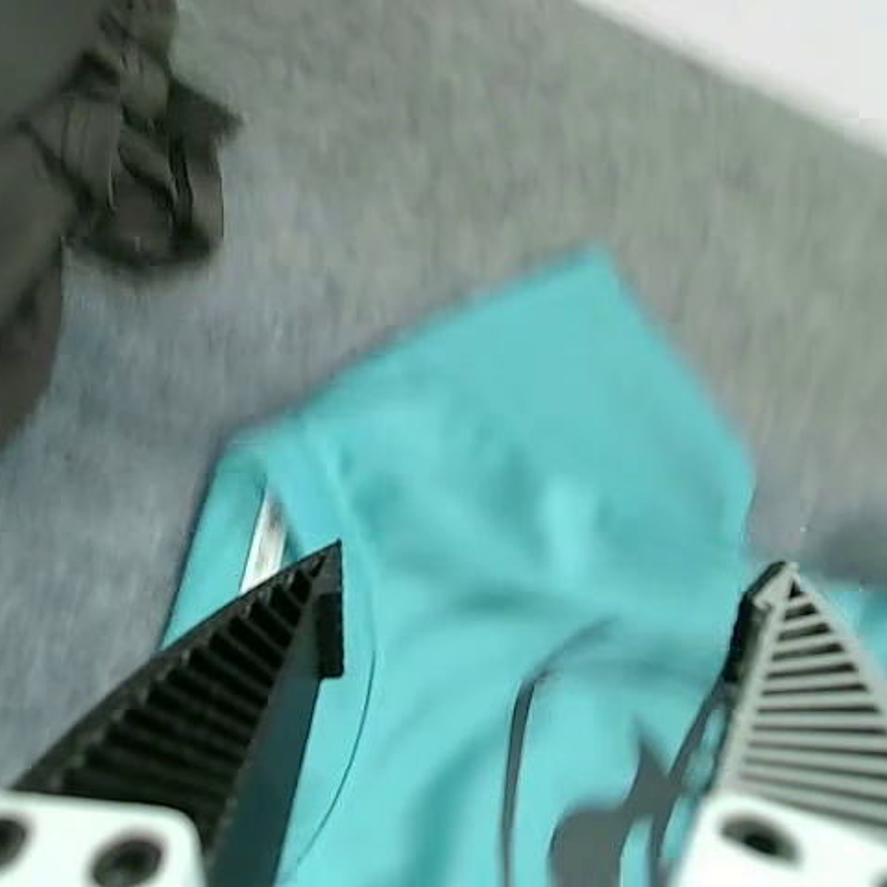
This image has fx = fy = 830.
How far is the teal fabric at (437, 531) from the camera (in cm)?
25.8
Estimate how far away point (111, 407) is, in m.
0.266
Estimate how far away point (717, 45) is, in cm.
38.2
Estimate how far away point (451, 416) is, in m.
0.286
